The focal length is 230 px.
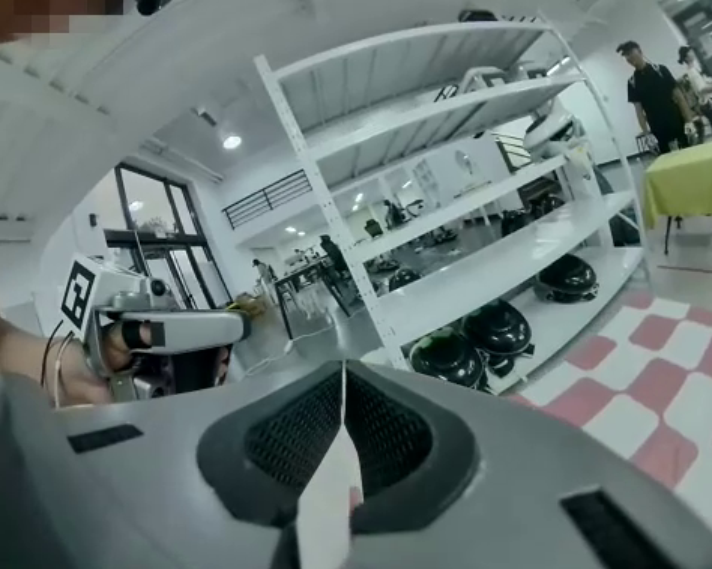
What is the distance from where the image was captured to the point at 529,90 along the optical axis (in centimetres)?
76.9

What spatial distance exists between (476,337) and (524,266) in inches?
17.49

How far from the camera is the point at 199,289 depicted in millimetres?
4836

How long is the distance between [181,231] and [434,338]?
6.121 meters

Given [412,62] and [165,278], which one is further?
[165,278]

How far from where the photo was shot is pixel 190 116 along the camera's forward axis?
3.421 meters

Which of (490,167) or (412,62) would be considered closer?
(412,62)

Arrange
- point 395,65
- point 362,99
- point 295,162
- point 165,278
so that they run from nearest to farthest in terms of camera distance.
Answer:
point 395,65, point 362,99, point 165,278, point 295,162

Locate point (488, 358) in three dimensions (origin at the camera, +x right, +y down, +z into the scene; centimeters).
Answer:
(67.9, 39.1, 108.5)

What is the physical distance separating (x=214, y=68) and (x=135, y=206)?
4155 millimetres

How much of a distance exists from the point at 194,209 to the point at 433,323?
279.75 inches

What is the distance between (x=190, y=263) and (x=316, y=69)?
5.647 meters

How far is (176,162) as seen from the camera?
176.73 inches

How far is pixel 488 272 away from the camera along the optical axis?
1073 mm

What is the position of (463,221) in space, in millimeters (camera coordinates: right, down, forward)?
(2385, -1337, 4654)

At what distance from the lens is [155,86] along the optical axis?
99.3 cm

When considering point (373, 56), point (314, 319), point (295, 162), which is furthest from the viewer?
point (295, 162)

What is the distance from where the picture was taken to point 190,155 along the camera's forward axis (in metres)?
4.659

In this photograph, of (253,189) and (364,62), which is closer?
(364,62)

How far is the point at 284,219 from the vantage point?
6591 millimetres

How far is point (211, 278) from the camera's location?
5.496 meters

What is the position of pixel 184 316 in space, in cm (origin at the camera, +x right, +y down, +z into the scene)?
(-13.0, 2.8, 14.8)

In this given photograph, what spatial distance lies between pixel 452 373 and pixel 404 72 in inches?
64.38
